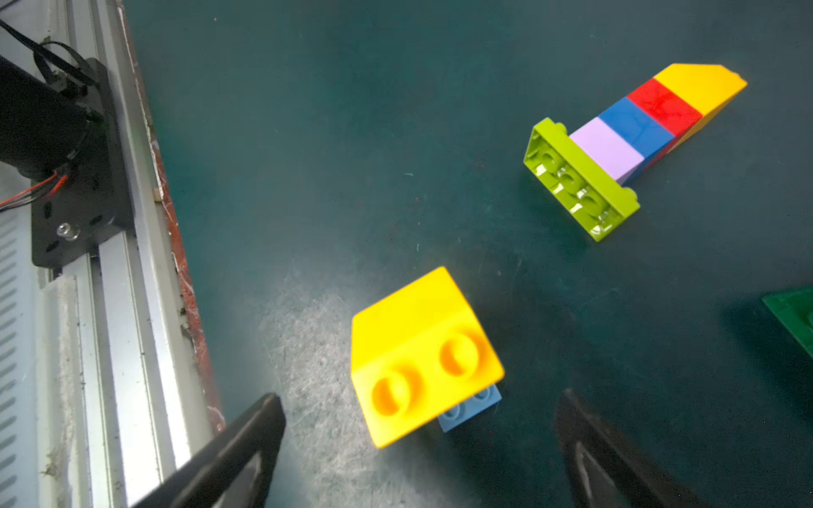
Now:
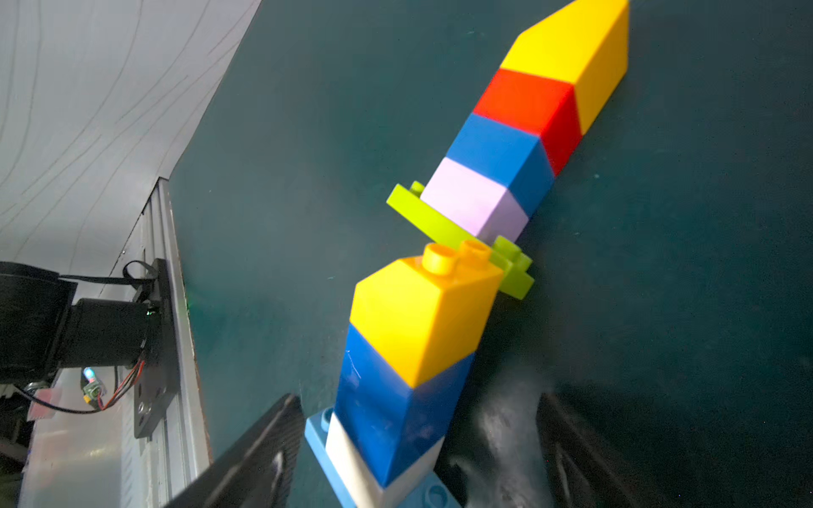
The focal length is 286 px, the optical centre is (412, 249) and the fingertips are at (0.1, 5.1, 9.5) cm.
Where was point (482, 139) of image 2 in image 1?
[632, 119]
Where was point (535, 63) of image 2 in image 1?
[679, 88]
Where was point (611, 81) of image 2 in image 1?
[707, 121]
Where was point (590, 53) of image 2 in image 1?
[718, 102]
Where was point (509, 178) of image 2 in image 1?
[647, 152]
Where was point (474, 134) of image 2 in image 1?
[625, 111]
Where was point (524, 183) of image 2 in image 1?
[650, 159]
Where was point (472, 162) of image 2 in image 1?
[621, 131]
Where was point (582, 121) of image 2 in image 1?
[684, 136]
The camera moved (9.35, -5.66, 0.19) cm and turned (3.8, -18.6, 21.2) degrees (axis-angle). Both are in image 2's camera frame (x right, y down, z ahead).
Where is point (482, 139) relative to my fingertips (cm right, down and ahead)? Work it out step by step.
Match in image 1: (632, 119)
Lens distortion: small
Without the rotation = (632, 119) rotated by (-3.8, 18.6, -21.2) degrees = (725, -10)
Shift in x = 725 - 482 = 243 px
Pixels from centre = 725 - 412 = 313 px
Depth = (focal length * move right - pixels from centre * move ahead) / shift = (286 * 9.35 - 313 * 0.19) / 243 = (2674.1 - 59.47) / 243 = 2614.63 / 243 = 10.8 cm
Right of the camera ≈ 2.6 cm
Down from the camera ≈ -3.9 cm
Offset = (right, down, depth) - fingertips = (2.6, -3.9, 10.8) - (0.1, 5.1, 9.5) = (2.5, -9.0, 1.3) cm
Is that point where the fingertips would close? no
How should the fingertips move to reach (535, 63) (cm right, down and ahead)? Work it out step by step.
Match in image 1: (679, 88)
Lens distortion: small
Without the rotation = (679, 88) rotated by (-3.8, 18.6, -21.2) degrees = (782, -86)
Shift in x = 782 - 535 = 247 px
Pixels from centre = 782 - 412 = 370 px
Depth = (focal length * move right - pixels from centre * move ahead) / shift = (286 * 9.35 - 370 * 0.19) / 247 = (2674.1 - 70.3) / 247 = 2603.8 / 247 = 10.5 cm
Right of the camera ≈ 4.5 cm
Down from the camera ≈ -6.4 cm
Offset = (right, down, depth) - fingertips = (4.5, -6.4, 10.5) - (0.1, 5.1, 9.5) = (4.4, -11.5, 1.0) cm
Is that point where the fingertips would close? no
